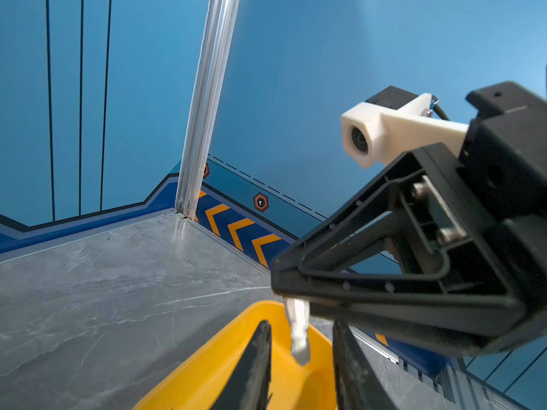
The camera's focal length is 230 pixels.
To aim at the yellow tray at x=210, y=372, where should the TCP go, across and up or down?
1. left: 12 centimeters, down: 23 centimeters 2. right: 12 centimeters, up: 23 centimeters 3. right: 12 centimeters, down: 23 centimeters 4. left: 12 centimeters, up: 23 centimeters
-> 1.
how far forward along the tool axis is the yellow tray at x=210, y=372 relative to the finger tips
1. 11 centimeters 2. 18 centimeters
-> 1.
